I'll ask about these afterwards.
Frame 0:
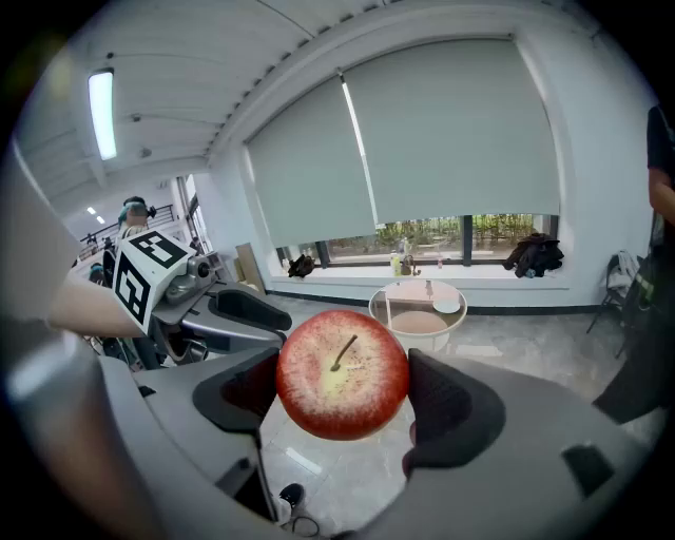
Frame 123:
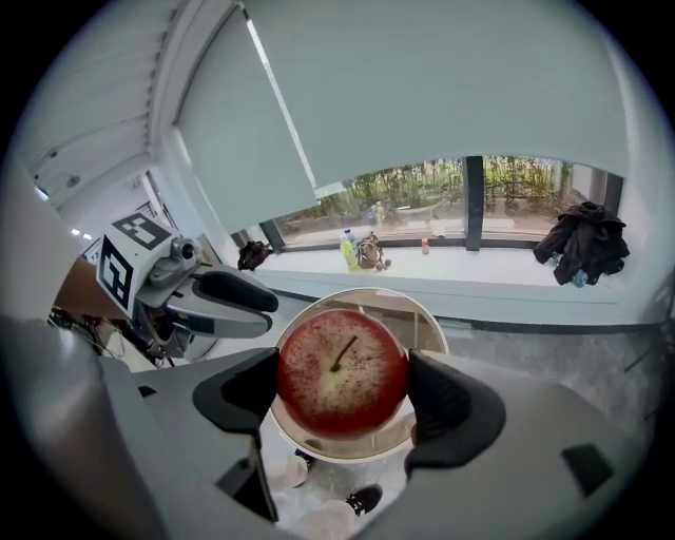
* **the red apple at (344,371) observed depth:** 0.2 ft
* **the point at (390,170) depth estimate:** 2.9 ft
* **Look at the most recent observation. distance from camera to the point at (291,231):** 5.5 ft
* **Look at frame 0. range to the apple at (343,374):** 0.2 ft
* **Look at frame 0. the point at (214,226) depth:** 10.4 ft
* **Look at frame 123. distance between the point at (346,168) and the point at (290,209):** 1.9 ft
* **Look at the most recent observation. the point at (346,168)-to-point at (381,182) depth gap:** 0.5 ft
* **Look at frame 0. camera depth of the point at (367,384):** 0.2 ft
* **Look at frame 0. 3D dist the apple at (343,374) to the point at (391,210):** 5.5 ft
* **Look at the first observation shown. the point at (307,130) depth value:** 5.0 ft
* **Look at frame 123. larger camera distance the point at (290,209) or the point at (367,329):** The point at (290,209)
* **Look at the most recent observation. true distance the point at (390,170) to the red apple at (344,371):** 3.6 ft
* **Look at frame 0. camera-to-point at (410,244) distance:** 5.8 ft
